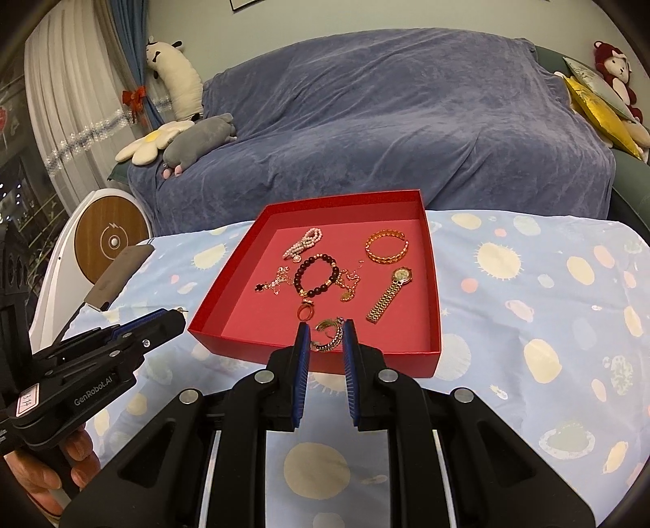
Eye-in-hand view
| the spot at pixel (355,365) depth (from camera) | 8 cm |
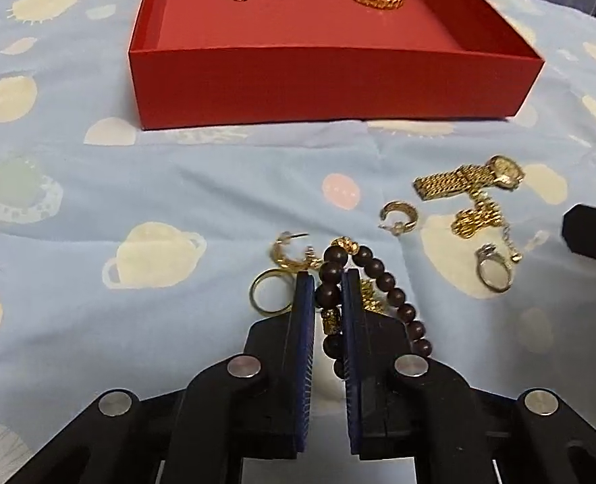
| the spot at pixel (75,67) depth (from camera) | 23 cm |
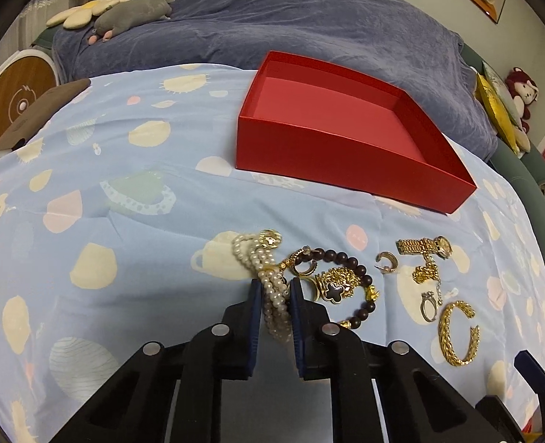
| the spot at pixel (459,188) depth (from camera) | 17 cm |
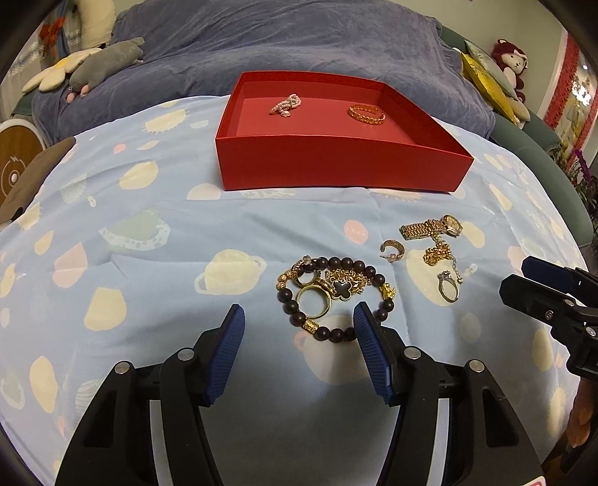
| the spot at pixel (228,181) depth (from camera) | 17 cm |
